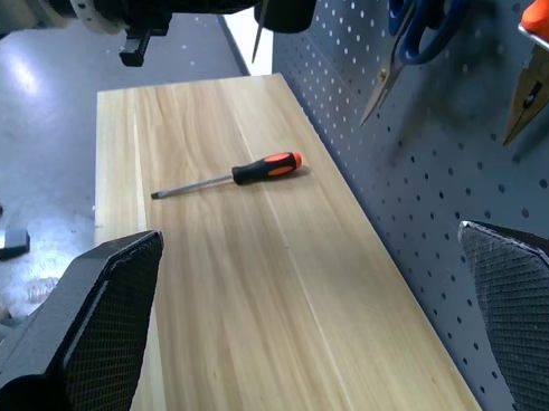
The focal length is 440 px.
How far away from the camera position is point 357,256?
0.44 metres

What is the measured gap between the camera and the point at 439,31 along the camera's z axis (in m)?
0.29

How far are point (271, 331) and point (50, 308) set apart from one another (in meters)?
0.33

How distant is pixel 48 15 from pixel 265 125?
33.5 centimetres

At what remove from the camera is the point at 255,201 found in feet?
1.63

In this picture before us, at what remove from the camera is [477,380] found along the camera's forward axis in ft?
1.11

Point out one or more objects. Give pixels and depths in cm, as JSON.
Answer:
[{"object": "screwdriver", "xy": [228, 177], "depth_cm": 51.9}]

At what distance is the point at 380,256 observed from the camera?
443 mm

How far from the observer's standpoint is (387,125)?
42.1 centimetres

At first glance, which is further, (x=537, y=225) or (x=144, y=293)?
(x=537, y=225)

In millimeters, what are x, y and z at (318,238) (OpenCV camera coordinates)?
(46, 34, 459)

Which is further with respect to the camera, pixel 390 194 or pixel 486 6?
pixel 390 194

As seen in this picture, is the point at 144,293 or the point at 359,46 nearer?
the point at 144,293

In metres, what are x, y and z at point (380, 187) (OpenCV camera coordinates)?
(0.110, -0.019, 0.456)

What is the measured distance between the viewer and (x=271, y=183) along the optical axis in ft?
1.71

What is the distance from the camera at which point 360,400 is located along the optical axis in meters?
0.34

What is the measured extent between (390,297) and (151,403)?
8.87 inches

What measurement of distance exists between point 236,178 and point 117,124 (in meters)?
0.20
